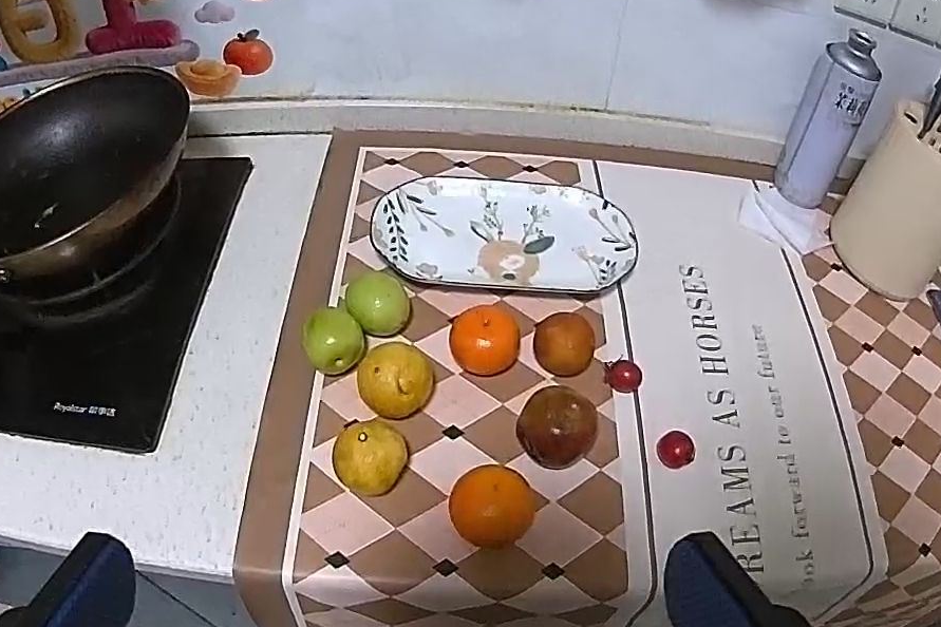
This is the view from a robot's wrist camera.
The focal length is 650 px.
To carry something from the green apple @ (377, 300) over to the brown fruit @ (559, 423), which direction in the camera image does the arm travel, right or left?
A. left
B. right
B. right
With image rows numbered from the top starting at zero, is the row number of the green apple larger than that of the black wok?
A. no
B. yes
B. yes
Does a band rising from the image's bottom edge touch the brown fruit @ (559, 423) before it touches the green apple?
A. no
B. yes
B. yes
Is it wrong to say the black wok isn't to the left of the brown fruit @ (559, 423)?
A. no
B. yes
B. yes
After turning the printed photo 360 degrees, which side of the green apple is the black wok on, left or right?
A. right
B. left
B. left
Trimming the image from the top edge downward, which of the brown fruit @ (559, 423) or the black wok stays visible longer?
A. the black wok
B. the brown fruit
B. the brown fruit
